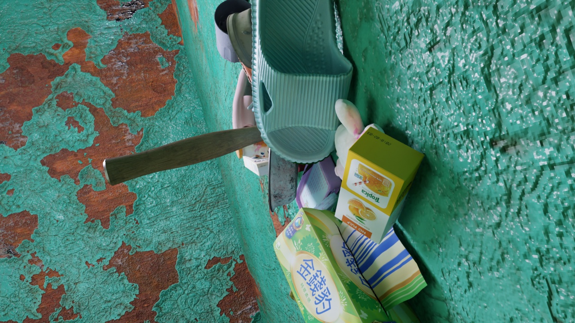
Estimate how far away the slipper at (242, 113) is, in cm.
88.1
